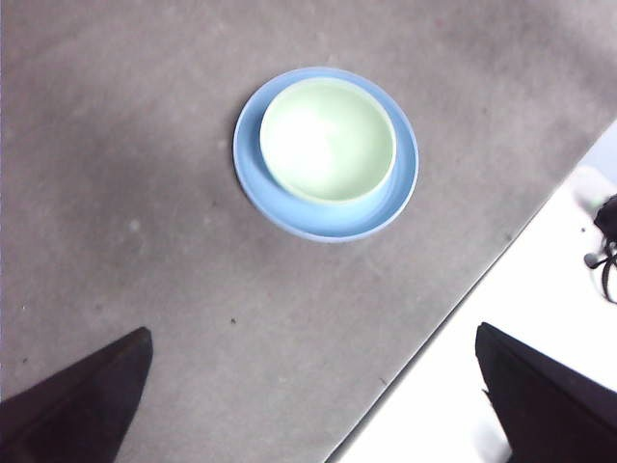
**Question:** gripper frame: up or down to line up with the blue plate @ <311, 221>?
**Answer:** down

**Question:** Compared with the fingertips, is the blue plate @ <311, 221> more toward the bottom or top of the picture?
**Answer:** top

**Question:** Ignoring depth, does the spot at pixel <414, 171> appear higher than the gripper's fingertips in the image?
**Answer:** yes

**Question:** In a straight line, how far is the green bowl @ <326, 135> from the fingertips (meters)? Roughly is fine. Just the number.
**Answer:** 0.40

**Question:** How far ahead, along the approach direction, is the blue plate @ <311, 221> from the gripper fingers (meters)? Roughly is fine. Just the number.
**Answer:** 0.33

